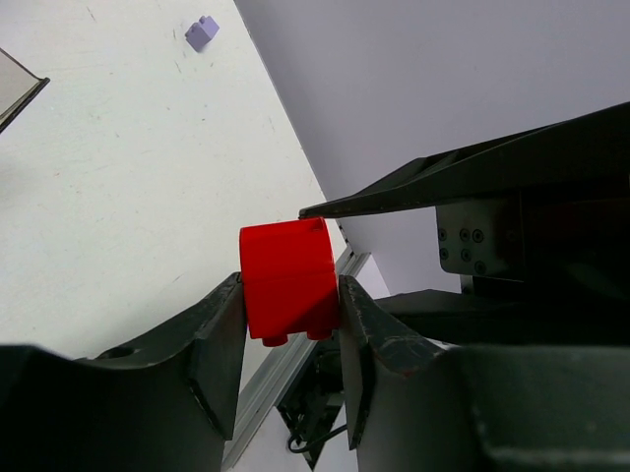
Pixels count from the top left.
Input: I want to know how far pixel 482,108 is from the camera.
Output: Depth: 58.1 centimeters.
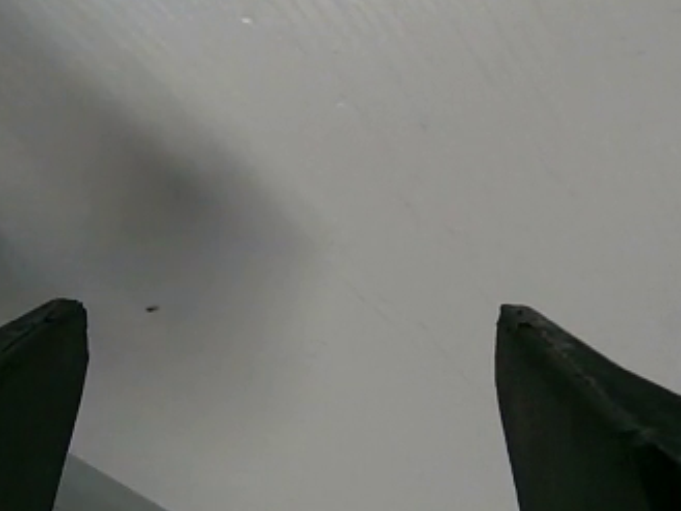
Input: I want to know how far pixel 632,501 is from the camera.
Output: Depth: 8.6 centimeters.
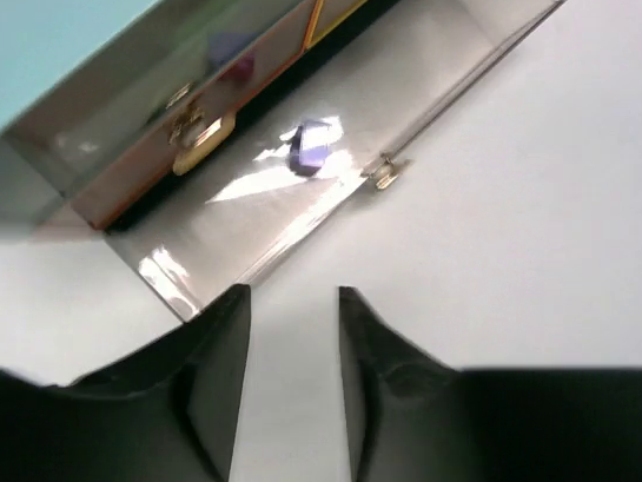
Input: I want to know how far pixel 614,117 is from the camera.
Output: Depth: 38.9 centimeters.
